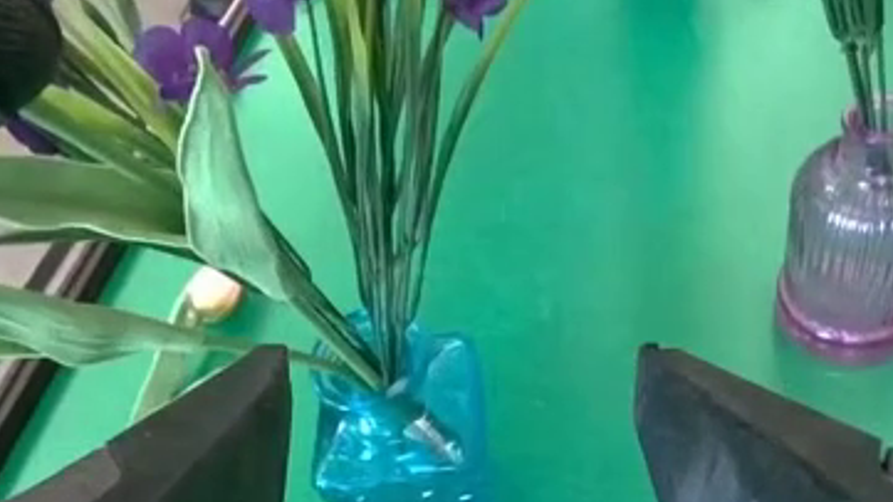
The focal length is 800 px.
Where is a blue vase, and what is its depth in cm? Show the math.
Location: (392, 443)
Endpoints: (317, 445), (485, 432)
Size in the image = sqrt((485 - 317)^2 + (445 - 432)^2) = 169 px
Real size ≈ 6.7 cm
Distance = focal length * real size / size in the image = 800 * 6.7 / 169 = 31.7 cm
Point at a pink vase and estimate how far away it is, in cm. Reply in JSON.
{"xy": [859, 246], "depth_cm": 32.6}
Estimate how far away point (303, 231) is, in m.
0.54
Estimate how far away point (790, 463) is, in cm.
7.2
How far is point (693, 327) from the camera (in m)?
0.41
